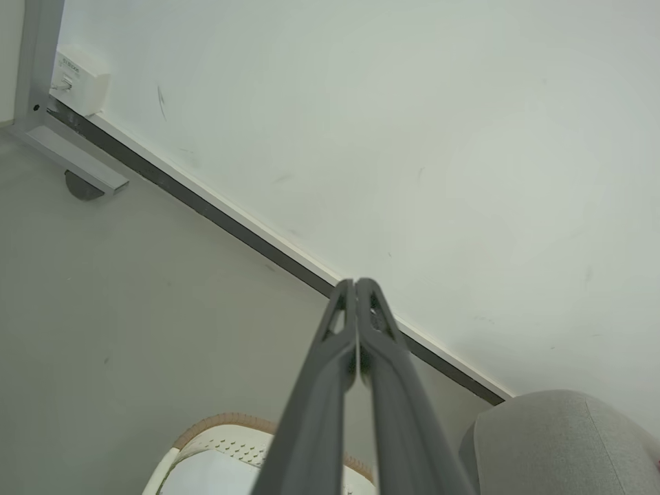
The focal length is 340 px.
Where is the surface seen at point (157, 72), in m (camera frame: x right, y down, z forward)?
(-0.313, -0.318, 0.627)

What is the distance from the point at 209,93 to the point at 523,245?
0.67m

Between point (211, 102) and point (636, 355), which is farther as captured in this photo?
point (636, 355)

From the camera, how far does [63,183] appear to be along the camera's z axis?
620 millimetres

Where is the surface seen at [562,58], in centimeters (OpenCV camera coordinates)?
(35.5, -29.2, 49.1)

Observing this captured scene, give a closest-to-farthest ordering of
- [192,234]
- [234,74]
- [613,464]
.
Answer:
1. [613,464]
2. [234,74]
3. [192,234]

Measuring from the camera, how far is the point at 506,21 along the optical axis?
48.5 cm

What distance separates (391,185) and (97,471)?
0.62 metres

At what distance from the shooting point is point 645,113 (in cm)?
49.9

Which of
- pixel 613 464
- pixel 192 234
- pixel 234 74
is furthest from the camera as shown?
pixel 192 234

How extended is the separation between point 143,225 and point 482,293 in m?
0.73

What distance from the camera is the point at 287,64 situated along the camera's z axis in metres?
0.58

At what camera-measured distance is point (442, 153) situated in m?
0.60

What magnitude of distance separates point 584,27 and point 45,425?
2.949ft

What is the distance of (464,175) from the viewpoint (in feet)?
2.02

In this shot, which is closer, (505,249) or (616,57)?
(616,57)

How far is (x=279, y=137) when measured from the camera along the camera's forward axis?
2.120 ft

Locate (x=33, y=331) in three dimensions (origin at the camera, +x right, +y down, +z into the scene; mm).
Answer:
(-399, 113, 451)

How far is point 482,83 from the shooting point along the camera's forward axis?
1.747 feet

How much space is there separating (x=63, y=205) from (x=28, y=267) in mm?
142

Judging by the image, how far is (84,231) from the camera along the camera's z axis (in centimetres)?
59.0

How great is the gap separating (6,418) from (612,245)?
3.239ft

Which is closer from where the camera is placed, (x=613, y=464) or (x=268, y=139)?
(x=613, y=464)
